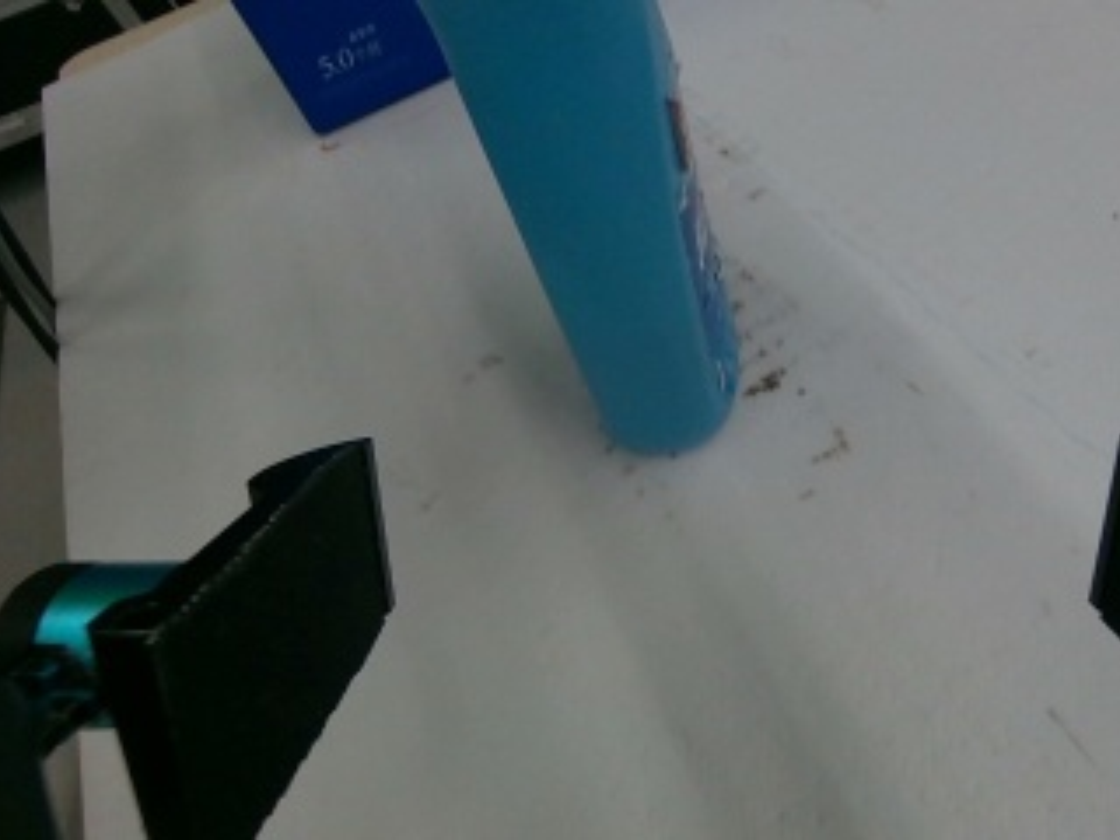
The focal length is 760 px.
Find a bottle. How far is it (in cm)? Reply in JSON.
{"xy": [561, 61], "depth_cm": 14.1}
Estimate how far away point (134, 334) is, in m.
0.330
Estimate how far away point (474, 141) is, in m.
0.365
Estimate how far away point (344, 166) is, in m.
0.374
